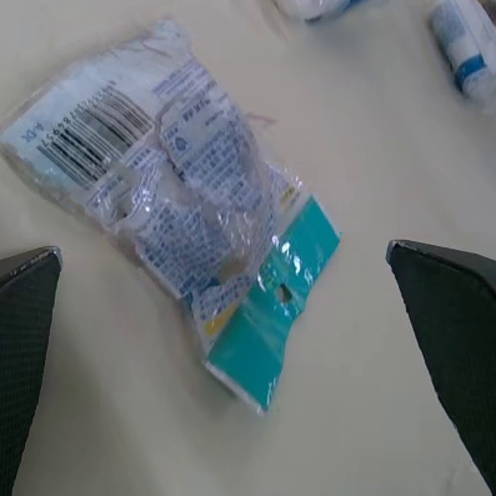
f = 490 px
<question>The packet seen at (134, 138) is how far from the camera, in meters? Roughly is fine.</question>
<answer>0.12 m.</answer>
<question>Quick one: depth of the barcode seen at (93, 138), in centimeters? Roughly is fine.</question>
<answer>Depth: 11 cm.</answer>
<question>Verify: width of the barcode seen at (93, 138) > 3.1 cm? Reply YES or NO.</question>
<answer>NO</answer>
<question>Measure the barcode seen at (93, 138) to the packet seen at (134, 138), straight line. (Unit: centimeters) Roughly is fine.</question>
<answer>I get 1 cm.</answer>
